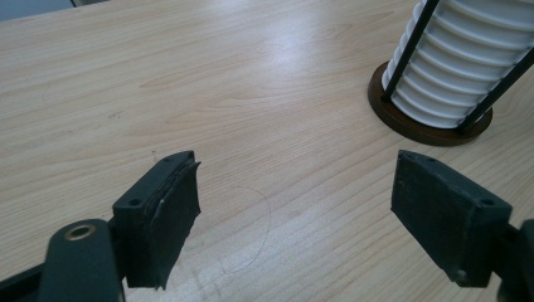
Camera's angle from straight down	35°
